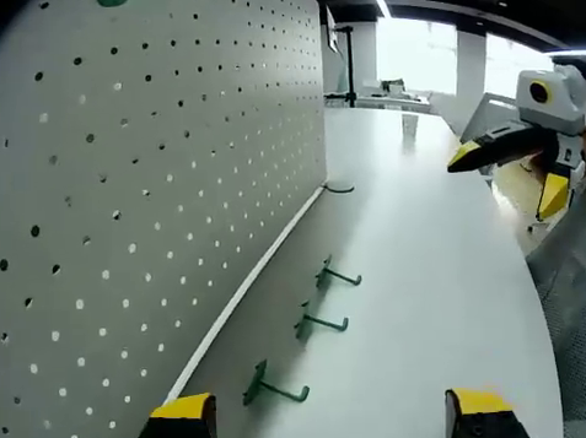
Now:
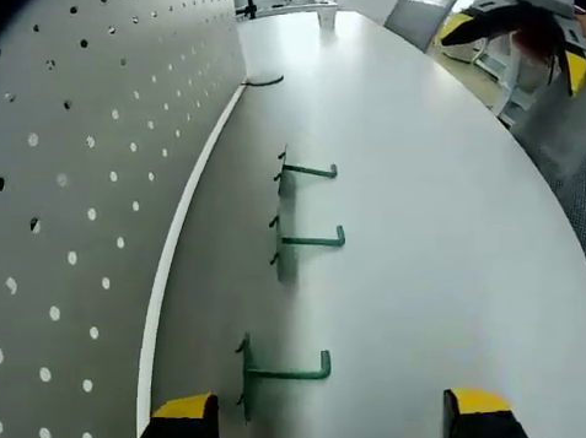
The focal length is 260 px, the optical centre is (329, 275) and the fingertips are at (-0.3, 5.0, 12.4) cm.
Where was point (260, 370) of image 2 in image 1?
[266, 383]
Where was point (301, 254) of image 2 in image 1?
[315, 328]
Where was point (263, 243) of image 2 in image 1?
[294, 315]
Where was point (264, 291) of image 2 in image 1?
[285, 342]
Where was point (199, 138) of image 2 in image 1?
[267, 231]
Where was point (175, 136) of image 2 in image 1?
[244, 218]
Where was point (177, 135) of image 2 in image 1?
[246, 218]
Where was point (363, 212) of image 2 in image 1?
[373, 312]
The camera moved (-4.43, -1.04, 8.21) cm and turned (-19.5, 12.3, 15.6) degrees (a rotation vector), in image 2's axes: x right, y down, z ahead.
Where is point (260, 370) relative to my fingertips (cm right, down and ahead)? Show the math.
In image 1: (266, 383)
Lens distortion: too large to triangulate
Depth ≈ 12.4 cm
Right of the camera ≈ -3.5 cm
Down from the camera ≈ 4.9 cm
From the fingertips = (right, down, depth) − fingertips = (-3.5, 4.9, 12.4) − (-0.3, 5.0, 12.4) = (-3.2, -0.1, 0.0) cm
Between the fingers? maybe
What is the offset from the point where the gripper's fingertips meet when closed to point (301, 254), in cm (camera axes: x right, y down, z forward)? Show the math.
In image 1: (315, 328)
Lens distortion: small
Corrected for the turn = (315, 328) rotated by (19.5, -12.3, -15.6) degrees = (261, 249)
Parallax in x = 261 − 301 = -40 px
Pixels from centre = 261 − 329 = -68 px
Depth = (focal length × move right − pixels from centre × move ahead) ÷ parallax = (260 × (-4.43) − (-68) × 8.21) ÷ (-40) = (-1151.8 − (-558.28)) ÷ (-40) = -593.52 ÷ (-40) = 14.8 cm
Right of the camera = (x − centre x) × depth ÷ focal length = (301 − 329) × 14.8 ÷ 260 = -1.6 cm
Down from the camera = (y − centre y) × depth ÷ focal length = (254 − 275) × 14.8 ÷ 260 = -1.2 cm
From the fingertips = (right, down, depth) − fingertips = (-1.6, -1.2, 14.8) − (-0.3, 5.0, 12.4) = (-1.3, -6.2, 2.4) cm
Between the fingers? no
